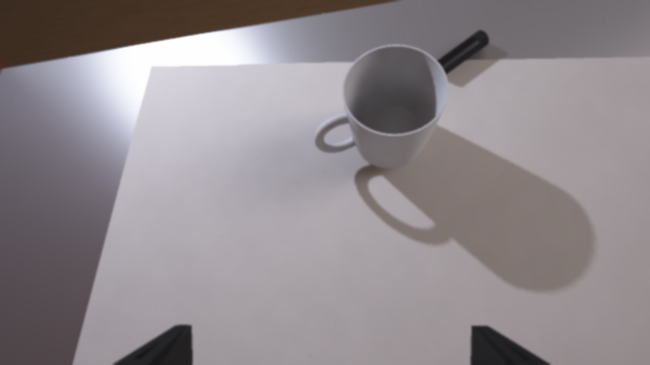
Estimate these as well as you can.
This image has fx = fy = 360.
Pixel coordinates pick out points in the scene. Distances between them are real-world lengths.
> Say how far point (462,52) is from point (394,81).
About 10.3 centimeters
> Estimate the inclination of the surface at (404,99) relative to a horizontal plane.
About 84 degrees
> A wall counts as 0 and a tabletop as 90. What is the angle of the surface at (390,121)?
About 90 degrees
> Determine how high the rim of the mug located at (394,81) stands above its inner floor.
About 9.8 centimeters
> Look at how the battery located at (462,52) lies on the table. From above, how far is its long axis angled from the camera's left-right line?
About 36 degrees
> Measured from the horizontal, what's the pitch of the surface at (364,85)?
About 86 degrees
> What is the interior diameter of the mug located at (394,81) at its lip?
About 9.3 centimeters
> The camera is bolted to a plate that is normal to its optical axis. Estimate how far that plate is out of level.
About 20 degrees
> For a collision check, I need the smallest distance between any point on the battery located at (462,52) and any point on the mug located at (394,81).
About 5.8 centimeters
